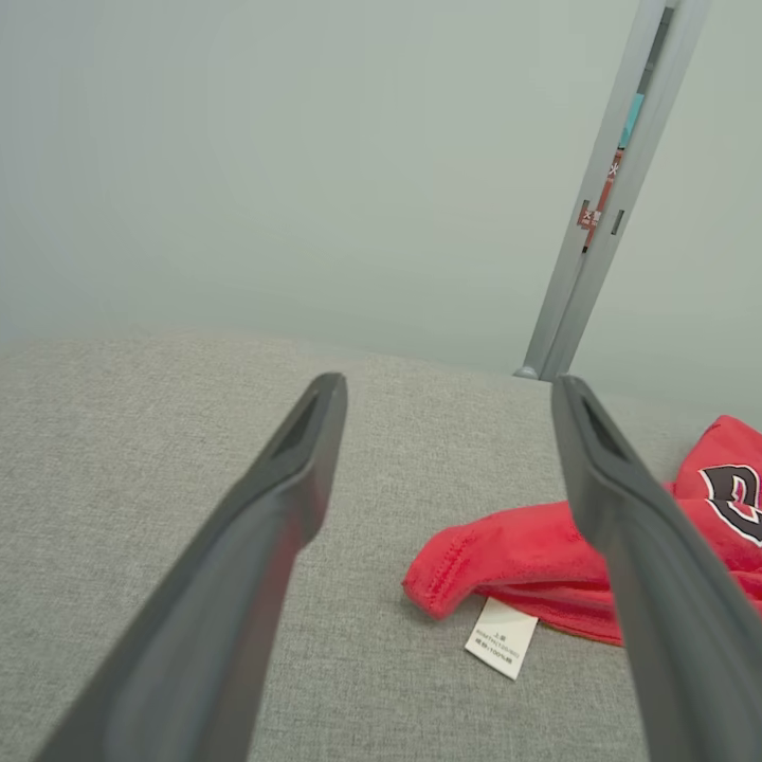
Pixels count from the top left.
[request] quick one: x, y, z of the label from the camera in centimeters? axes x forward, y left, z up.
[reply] (23.6, -3.2, -12.5)
